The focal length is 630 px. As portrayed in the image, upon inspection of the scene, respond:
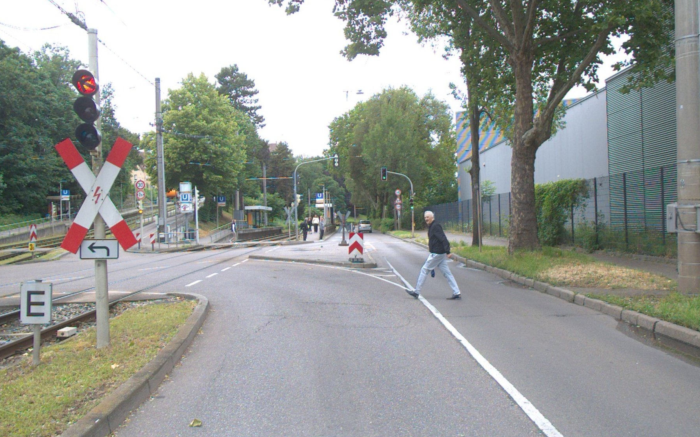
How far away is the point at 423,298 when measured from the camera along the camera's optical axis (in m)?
12.8

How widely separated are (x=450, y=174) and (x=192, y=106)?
33932 mm

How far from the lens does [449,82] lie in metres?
29.5

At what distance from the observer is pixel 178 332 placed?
7871 mm

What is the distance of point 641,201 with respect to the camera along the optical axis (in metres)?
19.6

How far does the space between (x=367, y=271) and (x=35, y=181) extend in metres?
57.9

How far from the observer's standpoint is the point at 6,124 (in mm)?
64641

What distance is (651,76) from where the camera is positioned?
49.6 feet

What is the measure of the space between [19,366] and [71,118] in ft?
248

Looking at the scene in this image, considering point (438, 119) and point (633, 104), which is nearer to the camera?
point (633, 104)

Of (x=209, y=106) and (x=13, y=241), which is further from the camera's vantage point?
(x=209, y=106)

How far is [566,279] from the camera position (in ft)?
46.6

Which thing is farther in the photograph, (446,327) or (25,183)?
(25,183)

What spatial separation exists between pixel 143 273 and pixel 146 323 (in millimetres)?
12202

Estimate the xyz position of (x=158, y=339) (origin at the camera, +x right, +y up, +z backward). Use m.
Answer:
(-2.24, -1.35, -7.44)

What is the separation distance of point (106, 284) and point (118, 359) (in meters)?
10.9

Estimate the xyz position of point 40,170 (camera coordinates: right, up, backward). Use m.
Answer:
(-32.87, 4.84, -67.70)

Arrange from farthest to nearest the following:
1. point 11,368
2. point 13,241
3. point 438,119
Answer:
point 438,119, point 13,241, point 11,368

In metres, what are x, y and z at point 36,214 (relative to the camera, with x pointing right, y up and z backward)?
(-34.91, 0.45, -70.93)

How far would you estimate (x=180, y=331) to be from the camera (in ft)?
26.0

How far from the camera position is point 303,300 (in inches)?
481

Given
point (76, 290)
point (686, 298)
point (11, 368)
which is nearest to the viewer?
point (11, 368)

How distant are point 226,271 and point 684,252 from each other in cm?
1321
